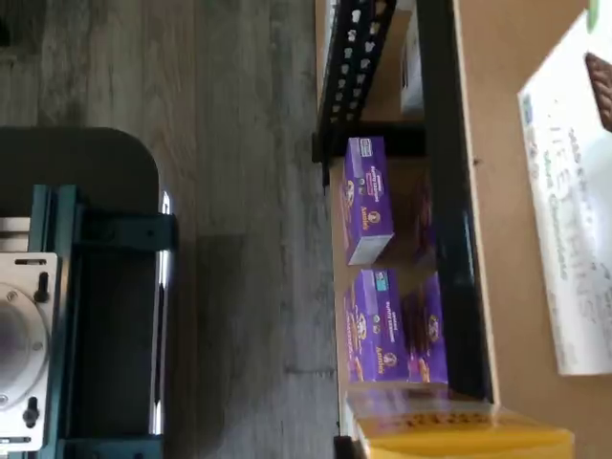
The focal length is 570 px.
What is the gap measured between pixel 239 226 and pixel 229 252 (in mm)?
51

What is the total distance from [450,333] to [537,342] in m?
0.057

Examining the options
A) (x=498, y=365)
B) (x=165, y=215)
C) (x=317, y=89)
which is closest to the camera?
(x=498, y=365)

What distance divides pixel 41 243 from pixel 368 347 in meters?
0.394

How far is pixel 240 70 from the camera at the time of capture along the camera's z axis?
43.08 inches

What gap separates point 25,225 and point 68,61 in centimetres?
55.3

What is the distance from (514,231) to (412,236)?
0.679m

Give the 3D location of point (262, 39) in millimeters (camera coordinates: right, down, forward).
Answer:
(-100, -385, 1114)

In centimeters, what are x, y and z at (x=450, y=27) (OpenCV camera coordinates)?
(7.5, -11.7, 32.0)

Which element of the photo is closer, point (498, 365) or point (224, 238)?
point (498, 365)

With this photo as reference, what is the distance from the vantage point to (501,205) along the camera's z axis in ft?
0.936

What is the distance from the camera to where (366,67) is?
73.4 centimetres

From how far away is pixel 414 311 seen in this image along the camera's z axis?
84.2 centimetres

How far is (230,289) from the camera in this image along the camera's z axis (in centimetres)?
98.6

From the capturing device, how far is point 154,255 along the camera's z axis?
0.658m

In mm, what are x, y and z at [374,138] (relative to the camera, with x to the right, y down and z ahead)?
(81, -137, 777)

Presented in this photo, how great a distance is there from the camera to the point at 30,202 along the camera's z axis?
0.662 m

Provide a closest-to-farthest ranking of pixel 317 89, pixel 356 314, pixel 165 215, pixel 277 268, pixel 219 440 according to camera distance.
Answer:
pixel 165 215 < pixel 356 314 < pixel 219 440 < pixel 277 268 < pixel 317 89

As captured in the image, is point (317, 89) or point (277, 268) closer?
point (277, 268)

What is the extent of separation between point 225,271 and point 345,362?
26.2 cm

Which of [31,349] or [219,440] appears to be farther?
[219,440]

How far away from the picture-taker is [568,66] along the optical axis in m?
0.247

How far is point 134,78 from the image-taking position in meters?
1.074
